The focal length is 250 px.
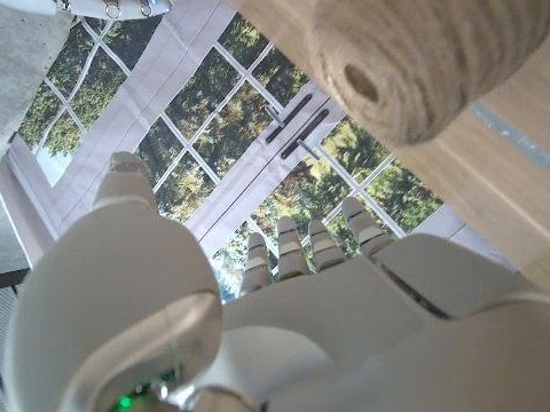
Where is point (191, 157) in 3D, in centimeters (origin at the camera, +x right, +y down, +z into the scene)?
(-20.1, -10.7, 59.2)

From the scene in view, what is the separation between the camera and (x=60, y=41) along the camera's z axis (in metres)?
0.703

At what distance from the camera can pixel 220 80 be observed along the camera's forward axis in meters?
0.588

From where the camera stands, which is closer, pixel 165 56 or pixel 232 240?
pixel 232 240

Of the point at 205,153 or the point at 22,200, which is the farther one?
the point at 22,200

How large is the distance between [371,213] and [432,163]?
14.1 cm

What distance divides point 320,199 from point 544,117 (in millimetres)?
342

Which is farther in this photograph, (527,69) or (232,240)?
(232,240)

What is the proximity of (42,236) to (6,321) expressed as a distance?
80.9 centimetres

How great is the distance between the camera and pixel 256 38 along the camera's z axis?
576 mm

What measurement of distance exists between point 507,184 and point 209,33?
613mm

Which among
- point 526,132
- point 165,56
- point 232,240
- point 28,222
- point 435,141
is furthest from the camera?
point 28,222

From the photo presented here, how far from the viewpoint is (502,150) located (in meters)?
0.269

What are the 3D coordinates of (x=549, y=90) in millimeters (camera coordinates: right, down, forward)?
(175, -68, 189)

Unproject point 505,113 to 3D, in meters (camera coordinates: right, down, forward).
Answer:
(0.184, -0.068, 0.231)

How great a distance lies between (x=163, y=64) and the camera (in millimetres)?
623

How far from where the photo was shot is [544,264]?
0.384 m

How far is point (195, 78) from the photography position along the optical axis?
60.3 centimetres

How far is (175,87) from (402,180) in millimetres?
543

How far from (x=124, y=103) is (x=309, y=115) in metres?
0.491

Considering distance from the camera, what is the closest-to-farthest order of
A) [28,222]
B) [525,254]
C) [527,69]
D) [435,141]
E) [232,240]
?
[527,69], [435,141], [525,254], [232,240], [28,222]

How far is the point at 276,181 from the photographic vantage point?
545 millimetres

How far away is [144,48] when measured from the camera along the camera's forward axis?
2.082 feet
